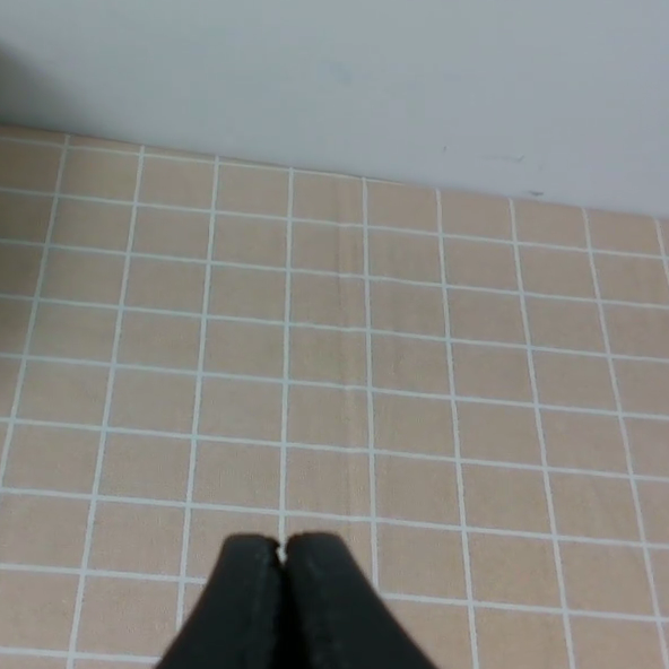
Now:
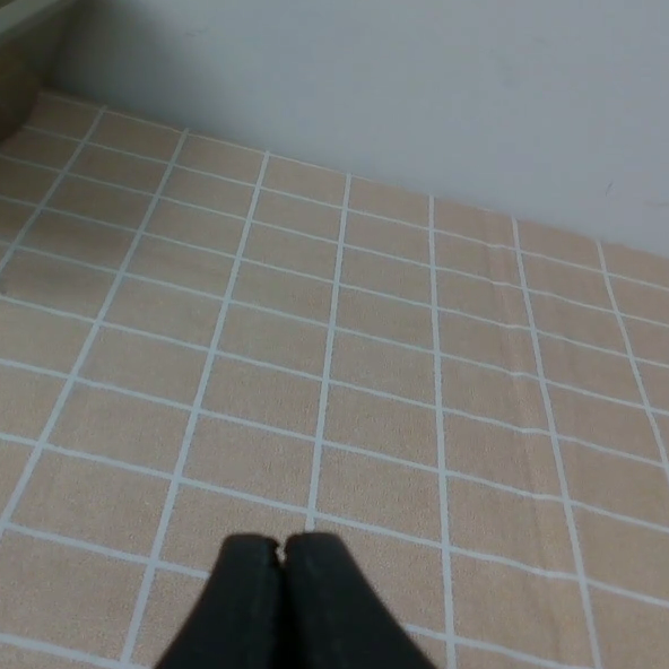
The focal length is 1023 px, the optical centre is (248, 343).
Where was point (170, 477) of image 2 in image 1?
[78, 571]
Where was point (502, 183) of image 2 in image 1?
[352, 153]
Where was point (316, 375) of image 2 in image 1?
[187, 433]
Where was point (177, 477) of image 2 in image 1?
[84, 570]
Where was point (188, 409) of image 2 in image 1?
[88, 498]
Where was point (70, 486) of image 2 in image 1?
[8, 598]
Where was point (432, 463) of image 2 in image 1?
[274, 506]
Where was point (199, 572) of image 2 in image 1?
[104, 654]
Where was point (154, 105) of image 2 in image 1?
[33, 118]
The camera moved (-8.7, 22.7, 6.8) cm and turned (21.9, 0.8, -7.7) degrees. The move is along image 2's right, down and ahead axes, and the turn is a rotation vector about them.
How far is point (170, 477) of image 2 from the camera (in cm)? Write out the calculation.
Match in image 1: (78, 571)
Lens distortion: small
Without the rotation = (78, 571) rotated by (-21.9, -0.8, 7.7) degrees = (-32, 1012)
Shift in y = 1012 − 477 = 535 px
Pixels from centre = 1012 − 343 = 669 px
Depth = (focal length × move down − pixels from centre × move ahead) ÷ shift = (1023 × 22.7 − 669 × 6.8) ÷ 535 = (23222.1 − 4549.2) ÷ 535 = 18672.9 ÷ 535 = 34.9 cm
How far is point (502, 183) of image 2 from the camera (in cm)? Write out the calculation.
Match in image 1: (352, 153)
Lens distortion: small
Without the rotation = (352, 153) rotated by (-21.9, -0.8, 7.7) degrees = (336, 563)
Shift in y = 563 − 183 = 380 px
Pixels from centre = 563 − 343 = 220 px
Depth = (focal length × move down − pixels from centre × move ahead) ÷ shift = (1023 × 22.7 − 220 × 6.8) ÷ 380 = (23222.1 − 1496) ÷ 380 = 21726.1 ÷ 380 = 57.2 cm
